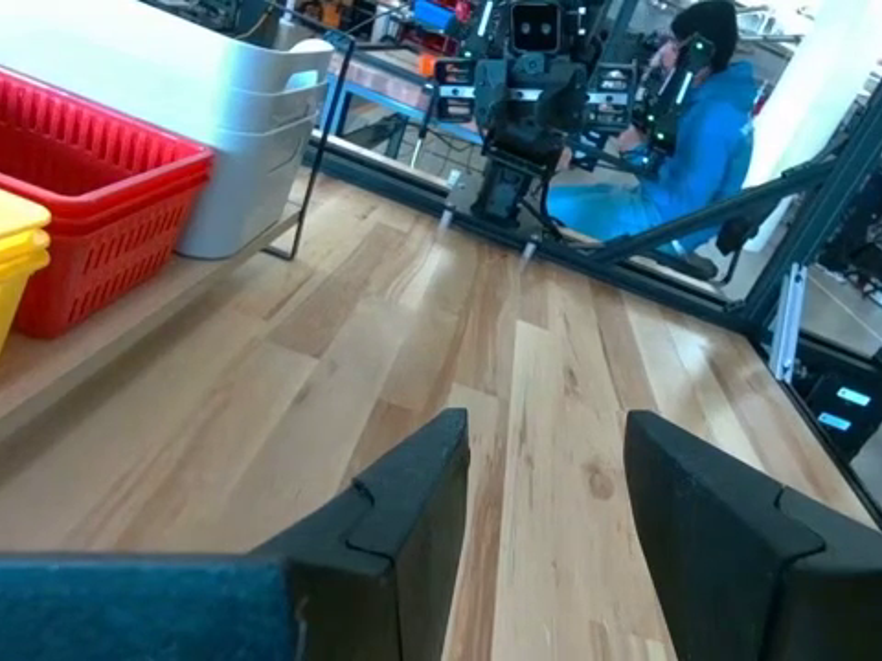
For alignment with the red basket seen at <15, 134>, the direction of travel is left.
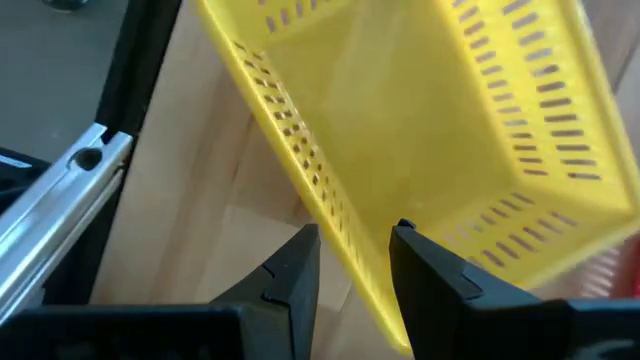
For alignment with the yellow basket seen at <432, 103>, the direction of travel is right.
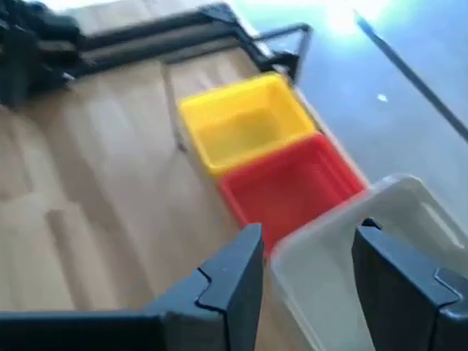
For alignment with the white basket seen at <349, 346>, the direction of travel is right.
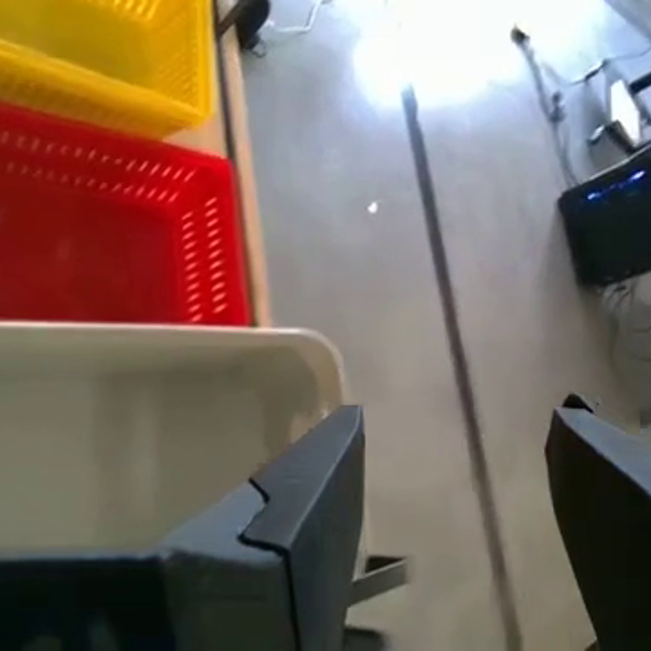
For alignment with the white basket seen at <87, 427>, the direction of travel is left.
